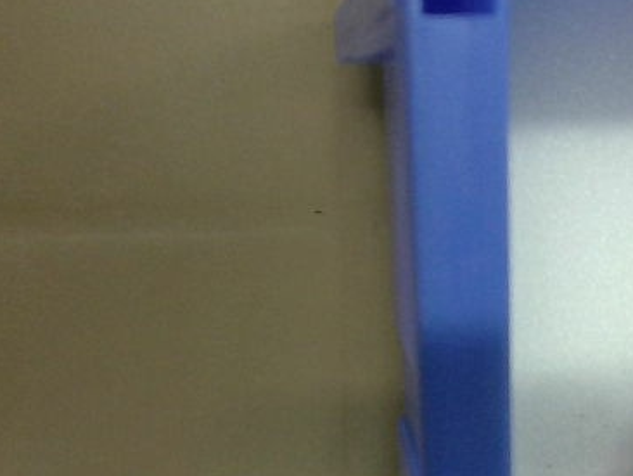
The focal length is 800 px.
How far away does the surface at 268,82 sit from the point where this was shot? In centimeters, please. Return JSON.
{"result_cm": 24.7}
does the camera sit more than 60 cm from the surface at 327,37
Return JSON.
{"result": false}
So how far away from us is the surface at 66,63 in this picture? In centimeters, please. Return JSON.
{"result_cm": 24.7}
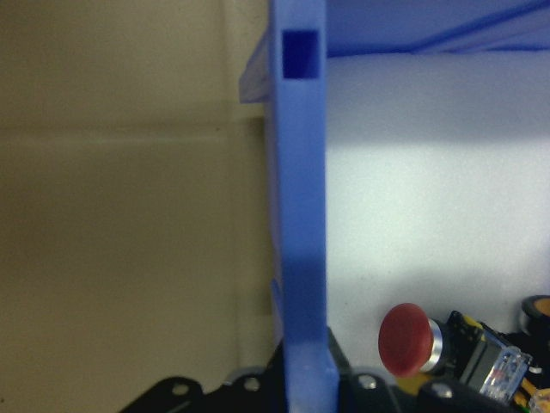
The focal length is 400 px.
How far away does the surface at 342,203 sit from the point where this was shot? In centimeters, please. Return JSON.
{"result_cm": 27.6}
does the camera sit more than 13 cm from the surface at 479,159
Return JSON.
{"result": true}
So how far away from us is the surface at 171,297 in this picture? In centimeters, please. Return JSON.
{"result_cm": 28.1}
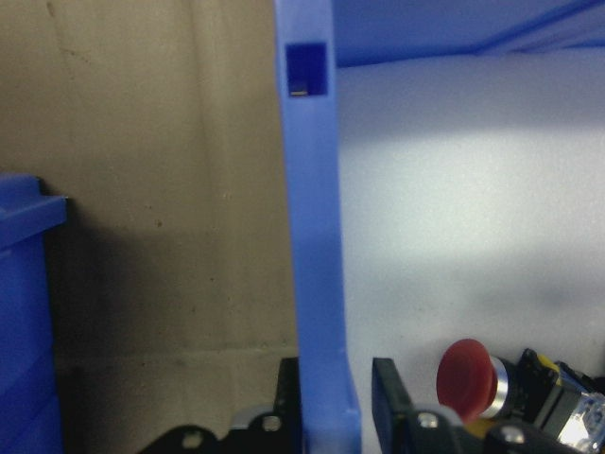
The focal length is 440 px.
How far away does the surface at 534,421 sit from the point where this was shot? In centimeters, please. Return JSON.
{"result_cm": 19.8}
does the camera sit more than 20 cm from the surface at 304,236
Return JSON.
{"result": false}
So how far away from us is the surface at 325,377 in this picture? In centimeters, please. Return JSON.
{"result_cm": 10.4}
